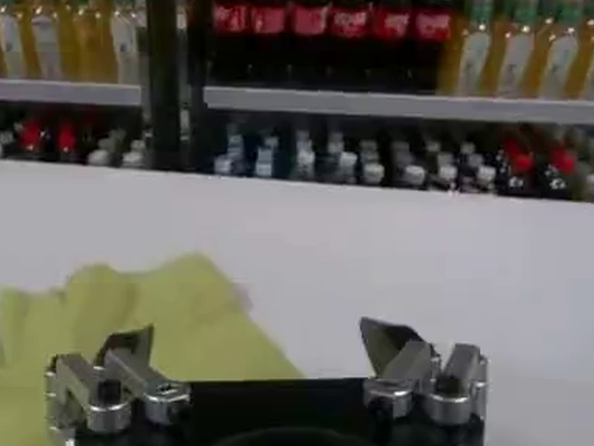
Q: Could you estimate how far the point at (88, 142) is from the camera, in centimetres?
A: 106.9 centimetres
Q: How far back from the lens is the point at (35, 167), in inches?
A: 18.1 inches
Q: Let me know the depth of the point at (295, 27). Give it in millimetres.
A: 923 millimetres
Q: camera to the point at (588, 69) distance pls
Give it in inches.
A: 37.8 inches
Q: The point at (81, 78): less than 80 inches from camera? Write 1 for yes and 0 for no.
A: 1
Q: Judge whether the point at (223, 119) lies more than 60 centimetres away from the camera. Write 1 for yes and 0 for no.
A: 1
